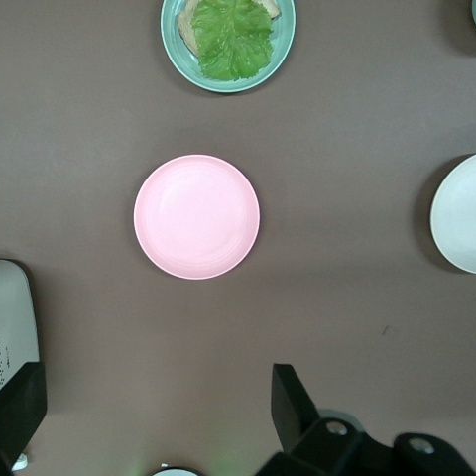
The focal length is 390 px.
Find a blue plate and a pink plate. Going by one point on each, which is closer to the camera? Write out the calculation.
Blue plate: pixel (282, 37), depth: about 57.1 cm
Pink plate: pixel (195, 215), depth: about 62.9 cm
Comparison: 57.1 < 62.9
Closer to the camera: blue plate
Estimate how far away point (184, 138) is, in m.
0.614
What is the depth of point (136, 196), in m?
0.631
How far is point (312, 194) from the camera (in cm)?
62.3
